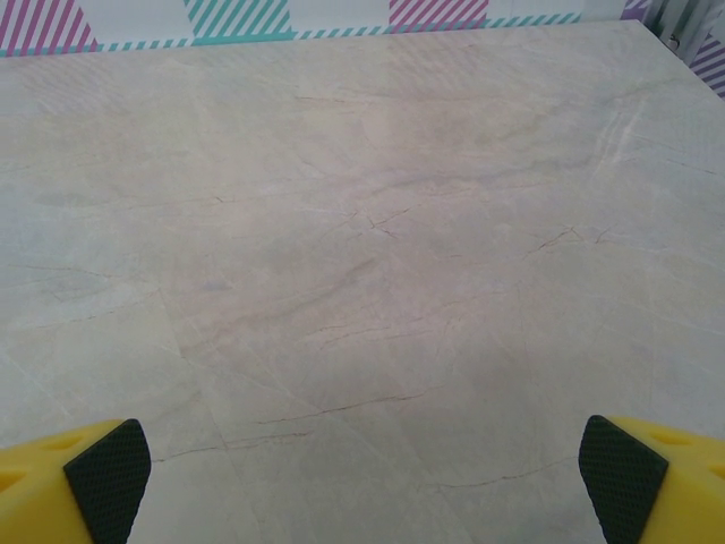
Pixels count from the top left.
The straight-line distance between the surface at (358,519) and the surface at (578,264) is 15 cm.
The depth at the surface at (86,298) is 21 cm.
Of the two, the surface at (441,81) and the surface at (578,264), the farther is the surface at (441,81).
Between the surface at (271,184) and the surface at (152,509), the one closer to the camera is the surface at (152,509).
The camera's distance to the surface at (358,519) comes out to 14 cm.
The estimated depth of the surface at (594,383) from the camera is 17 cm.
